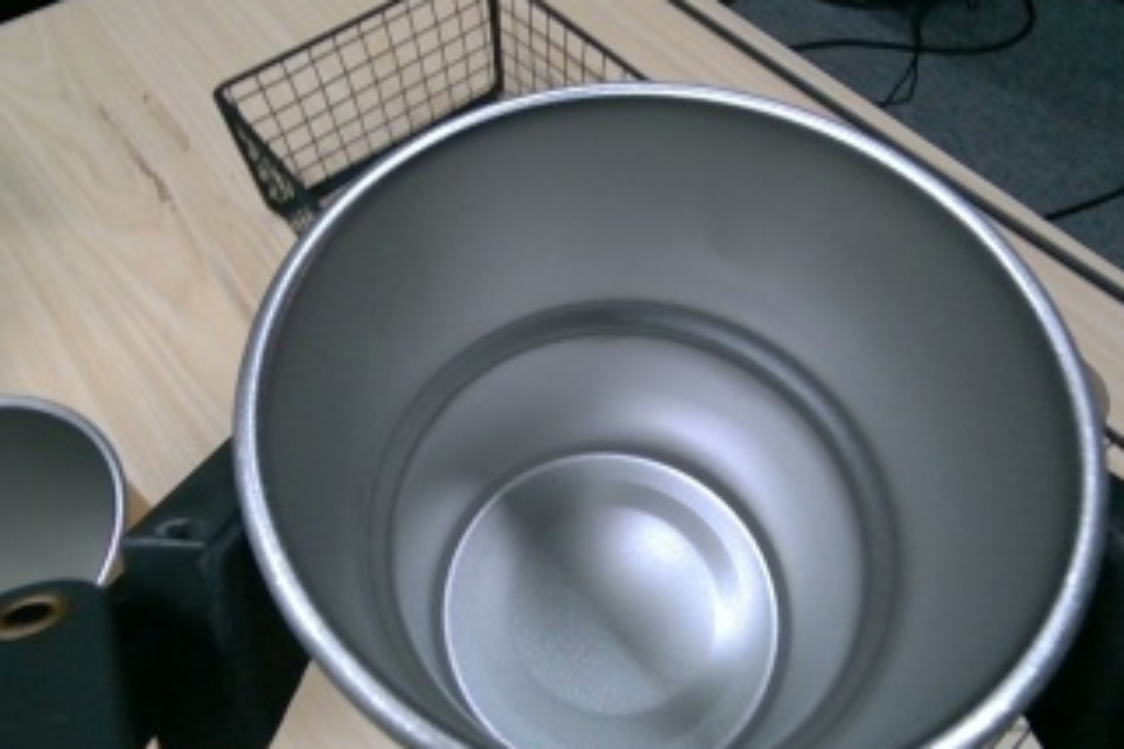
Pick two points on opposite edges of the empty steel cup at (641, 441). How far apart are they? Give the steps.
Actual size ~ 7.6 cm
Endpoints: (236, 441), (1097, 441)
Size in pixels = 1097 - 236 = 861 px
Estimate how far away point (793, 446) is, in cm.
10.7
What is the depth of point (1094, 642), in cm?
6.9
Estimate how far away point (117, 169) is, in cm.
40.0
